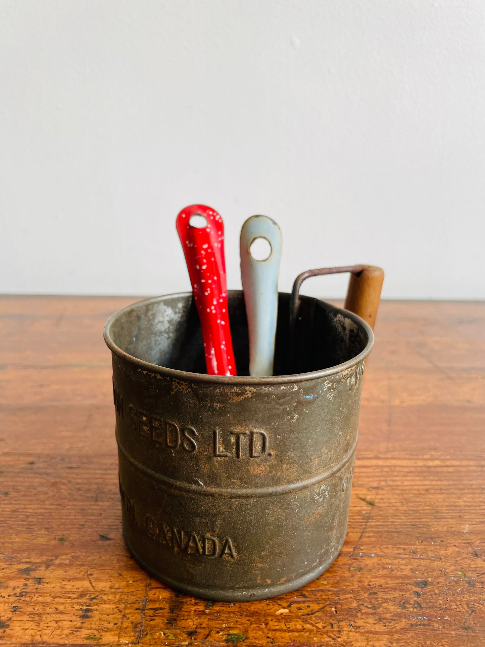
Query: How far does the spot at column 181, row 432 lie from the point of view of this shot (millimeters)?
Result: 304 millimeters.
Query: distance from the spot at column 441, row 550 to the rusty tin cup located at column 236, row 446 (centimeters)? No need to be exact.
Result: 11 centimeters.
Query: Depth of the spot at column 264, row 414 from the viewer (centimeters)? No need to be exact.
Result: 30 centimeters.
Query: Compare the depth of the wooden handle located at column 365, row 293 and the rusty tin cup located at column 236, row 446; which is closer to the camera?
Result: The rusty tin cup.
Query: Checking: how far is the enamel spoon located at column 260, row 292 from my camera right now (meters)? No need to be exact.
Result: 0.36 meters.
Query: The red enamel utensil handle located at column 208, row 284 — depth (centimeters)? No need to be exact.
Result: 35 centimeters.
